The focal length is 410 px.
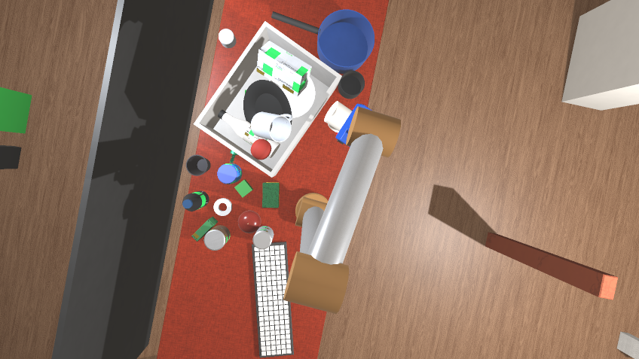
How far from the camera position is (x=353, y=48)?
1523mm

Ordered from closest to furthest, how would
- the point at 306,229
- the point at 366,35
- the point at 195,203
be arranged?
the point at 306,229 → the point at 195,203 → the point at 366,35

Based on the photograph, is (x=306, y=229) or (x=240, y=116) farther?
(x=240, y=116)

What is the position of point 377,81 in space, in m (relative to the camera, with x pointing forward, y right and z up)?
(2.302, 0.328, 0.558)

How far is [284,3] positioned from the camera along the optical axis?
4.942ft

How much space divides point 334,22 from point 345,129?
56.2cm

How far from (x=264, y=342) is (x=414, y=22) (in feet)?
6.07

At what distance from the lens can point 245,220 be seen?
1.46 m

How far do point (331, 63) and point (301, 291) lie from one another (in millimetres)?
888

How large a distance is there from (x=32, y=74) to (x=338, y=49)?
1762 mm

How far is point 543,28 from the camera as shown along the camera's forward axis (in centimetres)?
233.9

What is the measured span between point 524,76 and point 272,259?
1.83m

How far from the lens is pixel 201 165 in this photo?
4.958 feet

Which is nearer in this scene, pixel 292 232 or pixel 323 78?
pixel 323 78

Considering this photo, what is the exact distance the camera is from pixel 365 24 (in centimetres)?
145.0

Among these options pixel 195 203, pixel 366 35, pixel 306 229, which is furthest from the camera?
pixel 366 35

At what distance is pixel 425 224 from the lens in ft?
7.71

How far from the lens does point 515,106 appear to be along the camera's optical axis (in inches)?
92.49

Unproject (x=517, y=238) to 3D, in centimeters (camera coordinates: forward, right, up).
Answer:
(238.3, 116.8, -35.2)

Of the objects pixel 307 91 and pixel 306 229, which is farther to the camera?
pixel 307 91

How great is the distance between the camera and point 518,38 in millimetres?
2334

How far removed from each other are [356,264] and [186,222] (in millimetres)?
1133

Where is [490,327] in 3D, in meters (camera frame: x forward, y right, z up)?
(2.397, 1.016, -0.876)
